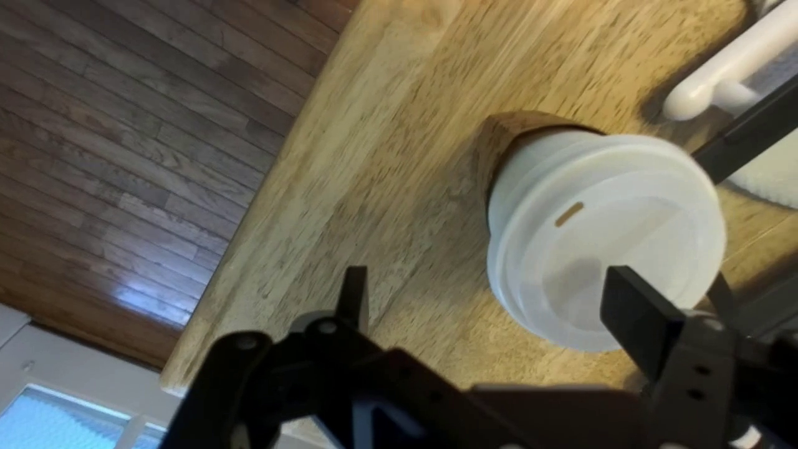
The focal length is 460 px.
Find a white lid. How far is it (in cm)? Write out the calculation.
Location: (644, 225)
Edge pixels: (520, 322), (699, 168)
Size in the image = √((699 − 520)² + (322 − 168)²) = 236 px
True size ≈ 8.3 cm
Distance from the camera = focal length × true size ÷ size in the image = 460 × 8.3 ÷ 236 = 16.2 cm
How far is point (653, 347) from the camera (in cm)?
13.0
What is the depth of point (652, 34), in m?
0.243
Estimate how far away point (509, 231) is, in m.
0.163
